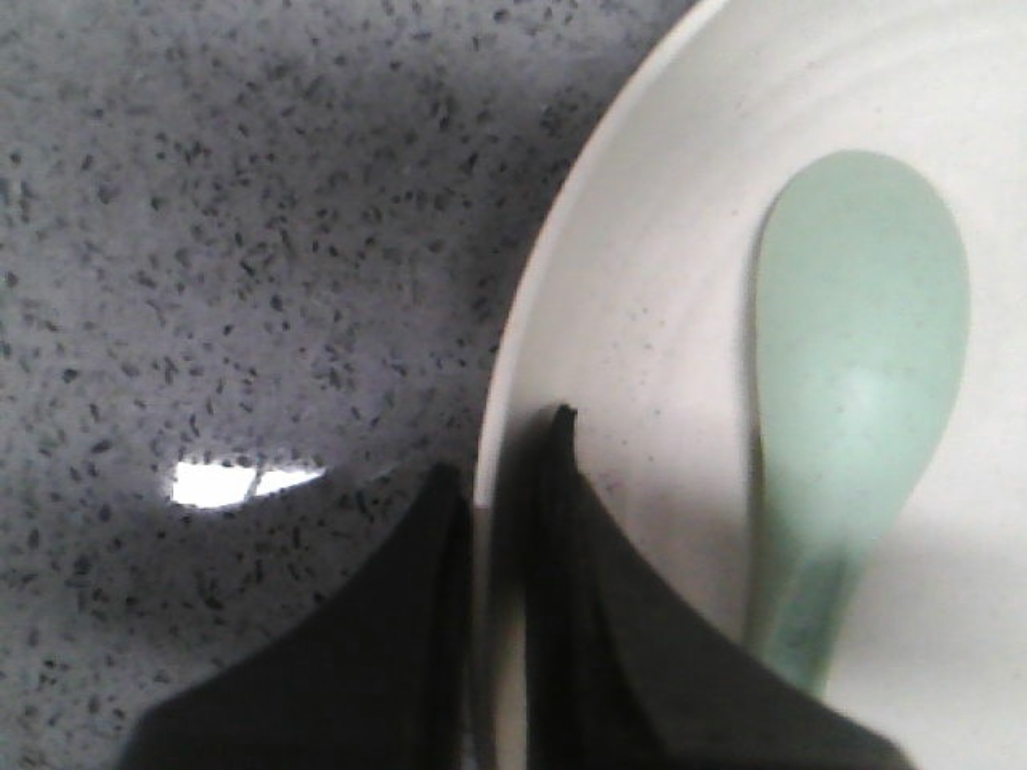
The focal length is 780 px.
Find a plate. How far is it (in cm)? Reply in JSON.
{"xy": [626, 329], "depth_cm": 14.1}
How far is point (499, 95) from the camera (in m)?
0.139
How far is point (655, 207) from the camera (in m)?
0.137
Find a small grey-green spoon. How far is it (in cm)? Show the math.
Position in the image: (860, 263)
Edge pixels: (760, 420), (946, 424)
Apparent size = √((946 - 760)² + (424 - 420)²) = 186 px
Actual size ≈ 3.6 cm
Depth = focal length × actual size / apparent size = 780 × 3.6 / 186 = 15.1 cm
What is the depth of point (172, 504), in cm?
13.3
